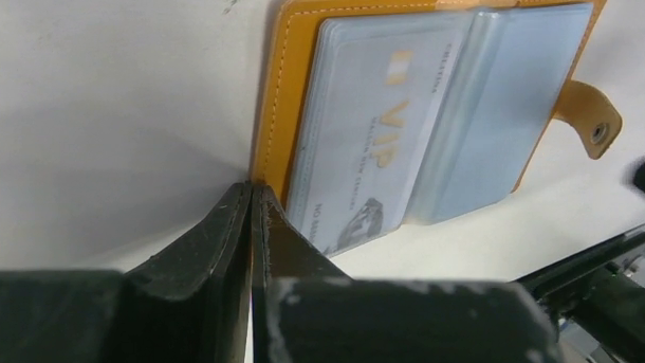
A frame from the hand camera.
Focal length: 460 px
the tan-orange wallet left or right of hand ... right
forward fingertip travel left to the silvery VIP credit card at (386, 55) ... 2.9 cm
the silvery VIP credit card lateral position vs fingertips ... right by 4.1 cm
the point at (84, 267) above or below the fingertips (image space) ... below
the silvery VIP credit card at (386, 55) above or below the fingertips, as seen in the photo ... above
